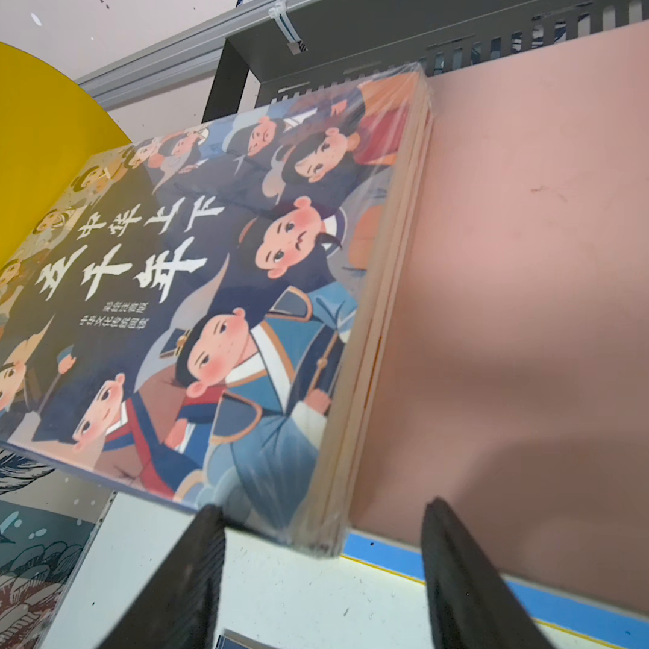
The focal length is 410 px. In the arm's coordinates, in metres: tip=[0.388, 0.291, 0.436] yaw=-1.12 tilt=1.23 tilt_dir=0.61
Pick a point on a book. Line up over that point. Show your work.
Book: pixel (161, 351)
Spot straight below the gripper: (326, 524)
Error right in the image ≈ -0.063 m
Error up in the image ≈ 0.060 m
Image right, in the arm's axes = (cos(yaw), sin(yaw)) = (cos(-1.12), sin(-1.12)) = (0.436, -0.900)
Image up, in the arm's axes = (-sin(yaw), cos(yaw)) = (0.900, 0.436)
Move = error right · image right + error up · image up = -0.063 · (0.436, -0.900) + 0.060 · (0.900, 0.436) = (0.027, 0.083) m
Goal = tip + move = (0.388, 0.291) + (0.027, 0.083) = (0.415, 0.374) m
Distance to move = √(0.027² + 0.083²) = 0.087 m
Already lined up (within 0.02 m)? 0.087 ≥ 0.02, so no
